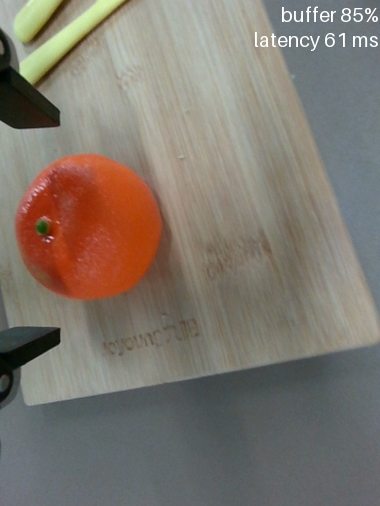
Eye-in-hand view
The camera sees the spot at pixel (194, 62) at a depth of 18.3 cm.
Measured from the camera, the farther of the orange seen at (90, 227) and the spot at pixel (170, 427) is the spot at pixel (170, 427).
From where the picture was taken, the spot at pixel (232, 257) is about 17.5 cm away.
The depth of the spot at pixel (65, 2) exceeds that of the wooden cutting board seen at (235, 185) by 4.9 cm.
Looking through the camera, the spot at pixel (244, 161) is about 17.2 cm away.
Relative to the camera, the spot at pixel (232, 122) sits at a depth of 17.4 cm.
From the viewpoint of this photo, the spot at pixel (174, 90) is 18.9 cm away.
